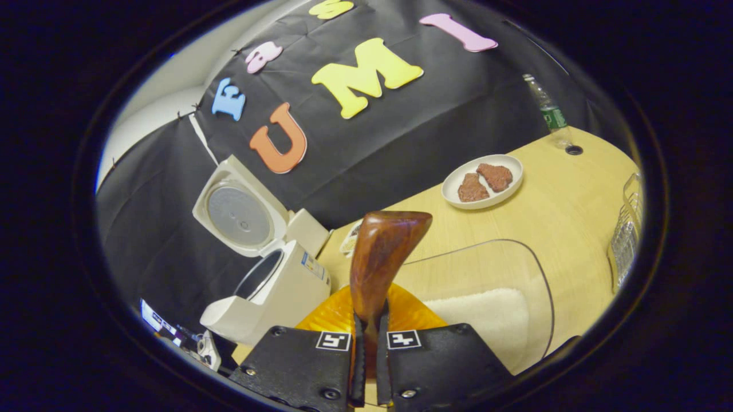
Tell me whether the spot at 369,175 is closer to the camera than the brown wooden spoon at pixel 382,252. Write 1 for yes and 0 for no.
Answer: 0
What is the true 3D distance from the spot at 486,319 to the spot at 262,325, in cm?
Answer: Estimated: 25.5 cm.
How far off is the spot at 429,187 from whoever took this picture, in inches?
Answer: 24.3 in, roughly.
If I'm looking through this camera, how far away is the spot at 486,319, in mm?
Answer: 131 mm.
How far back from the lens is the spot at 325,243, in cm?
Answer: It's roughly 66.5 cm from the lens.
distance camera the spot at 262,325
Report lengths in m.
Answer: I'd say 0.151 m.
